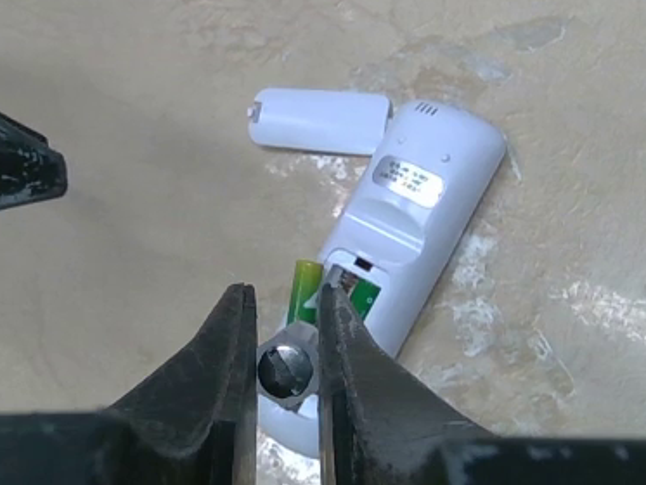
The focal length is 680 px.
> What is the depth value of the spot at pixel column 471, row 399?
9.8 inches from the camera.
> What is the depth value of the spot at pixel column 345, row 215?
10.4 inches from the camera.
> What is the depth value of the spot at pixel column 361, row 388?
3.5 inches from the camera.
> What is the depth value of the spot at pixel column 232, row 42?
12.7 inches from the camera.
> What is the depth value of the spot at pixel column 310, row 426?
9.7 inches from the camera.
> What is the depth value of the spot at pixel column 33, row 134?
7.7 inches from the camera.
